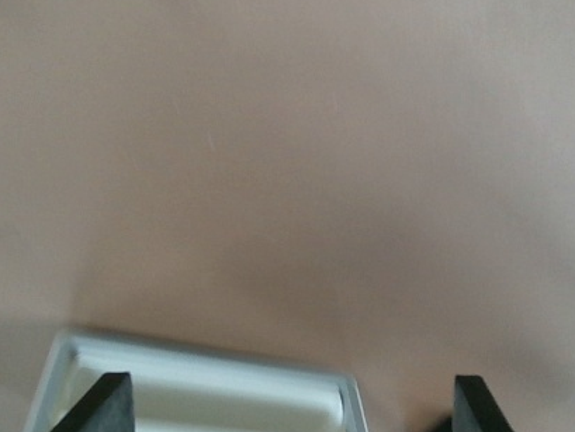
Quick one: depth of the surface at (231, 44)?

14.4 in

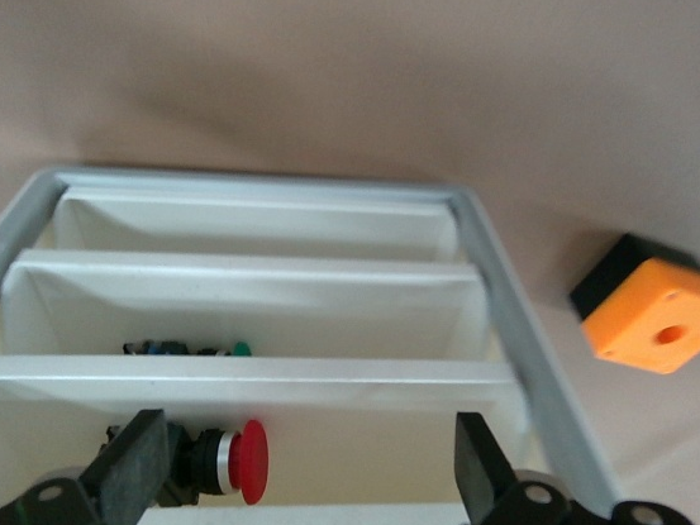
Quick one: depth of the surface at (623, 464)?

24.7 in

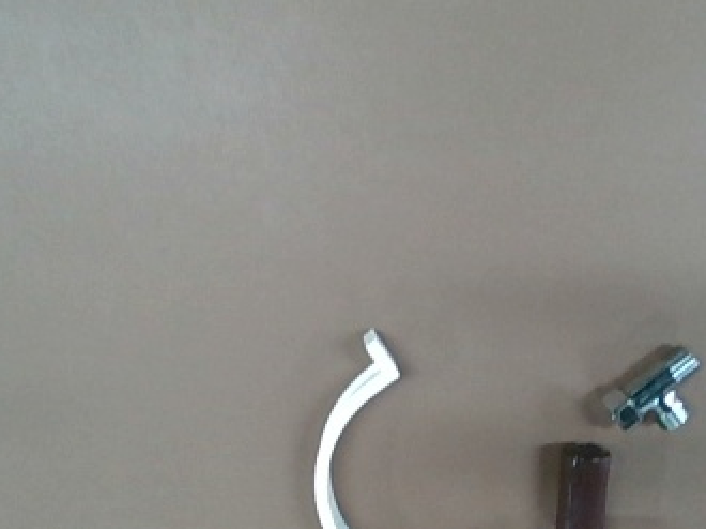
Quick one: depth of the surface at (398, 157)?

18.6 in

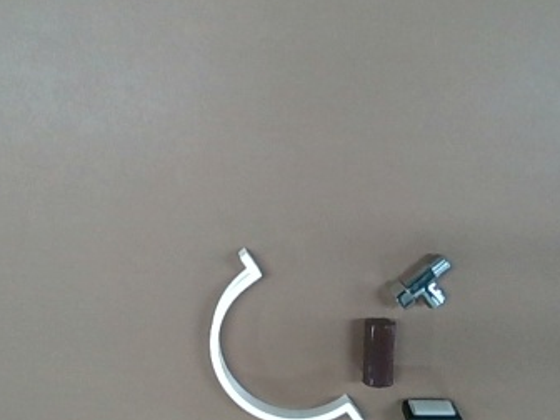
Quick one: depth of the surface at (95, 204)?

23.4 in

